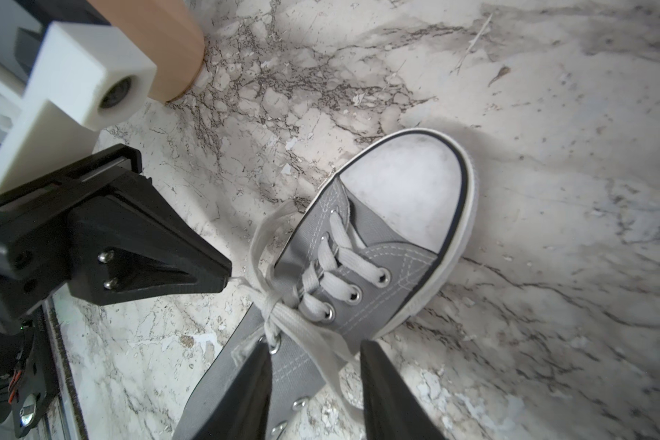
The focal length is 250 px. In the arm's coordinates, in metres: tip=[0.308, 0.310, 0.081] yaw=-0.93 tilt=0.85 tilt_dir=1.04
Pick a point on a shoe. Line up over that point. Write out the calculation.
Shoe: at (367, 259)
Going straight down, the gripper lands at: (334, 347)
Gap right in the picture ≈ 0.018 m
Gap up in the picture ≈ 0.040 m
Picture right, in the arm's axes = (cos(yaw), sin(yaw)) = (cos(-0.93), sin(-0.93)) = (0.598, -0.802)
Picture up, in the arm's axes = (-sin(yaw), cos(yaw)) = (0.802, 0.598)
Move = gap right × picture right + gap up × picture up = 0.018 × (0.598, -0.802) + 0.040 × (0.802, 0.598) = (0.043, 0.009) m
New position = tip + move = (0.308, 0.310) + (0.043, 0.009) = (0.351, 0.319) m
Length of the move = √(0.043² + 0.009²) = 0.044 m
Lined up already (within 0.02 m)? 0.044 ≥ 0.02, so no
